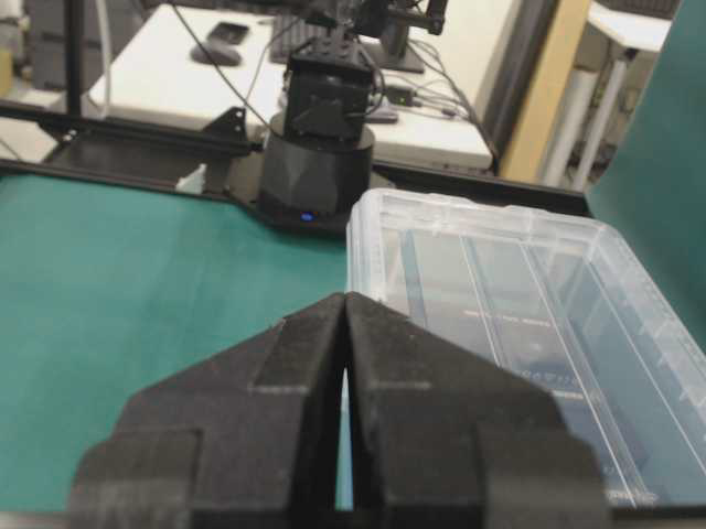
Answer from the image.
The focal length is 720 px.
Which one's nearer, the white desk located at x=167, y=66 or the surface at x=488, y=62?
the white desk located at x=167, y=66
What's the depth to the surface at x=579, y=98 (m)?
2.81 m
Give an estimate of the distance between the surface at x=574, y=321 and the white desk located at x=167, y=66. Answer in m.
0.97 m
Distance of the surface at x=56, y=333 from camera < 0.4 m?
no
